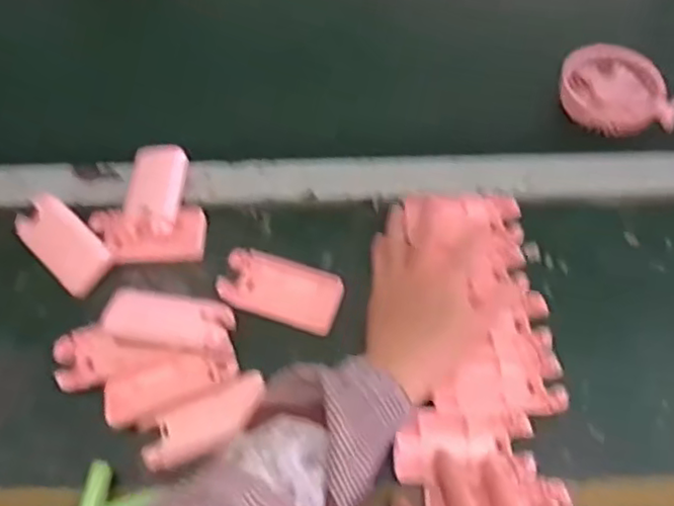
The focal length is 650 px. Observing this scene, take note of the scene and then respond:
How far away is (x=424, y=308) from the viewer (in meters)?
0.499

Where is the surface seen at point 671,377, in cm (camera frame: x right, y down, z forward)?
(24.9, 9.2, 49.2)

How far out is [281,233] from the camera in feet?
1.832

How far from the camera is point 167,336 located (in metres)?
0.499

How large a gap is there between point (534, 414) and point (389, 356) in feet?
0.356

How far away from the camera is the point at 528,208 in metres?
0.561

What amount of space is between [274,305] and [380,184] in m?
0.145

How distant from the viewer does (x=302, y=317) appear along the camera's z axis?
0.514 metres

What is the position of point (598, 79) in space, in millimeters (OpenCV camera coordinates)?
(251, -167, 608)

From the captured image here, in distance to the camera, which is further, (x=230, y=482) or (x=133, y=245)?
(x=133, y=245)

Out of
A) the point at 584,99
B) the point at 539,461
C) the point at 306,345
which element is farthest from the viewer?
the point at 584,99

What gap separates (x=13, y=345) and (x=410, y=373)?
309 mm

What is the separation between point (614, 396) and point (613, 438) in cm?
3.2

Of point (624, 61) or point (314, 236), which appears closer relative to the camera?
point (314, 236)

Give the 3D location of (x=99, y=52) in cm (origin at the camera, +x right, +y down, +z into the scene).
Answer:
(-53.7, -45.6, 144.2)

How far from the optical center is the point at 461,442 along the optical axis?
46.8cm

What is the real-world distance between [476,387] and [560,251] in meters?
0.147

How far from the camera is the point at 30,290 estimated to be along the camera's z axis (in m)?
0.528

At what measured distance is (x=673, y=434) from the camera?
0.474 metres

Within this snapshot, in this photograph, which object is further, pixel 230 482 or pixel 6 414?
pixel 6 414

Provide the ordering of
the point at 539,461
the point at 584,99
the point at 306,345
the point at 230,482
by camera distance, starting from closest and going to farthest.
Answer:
1. the point at 230,482
2. the point at 539,461
3. the point at 306,345
4. the point at 584,99

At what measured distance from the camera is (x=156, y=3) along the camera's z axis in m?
1.460

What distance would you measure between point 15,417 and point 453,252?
356mm
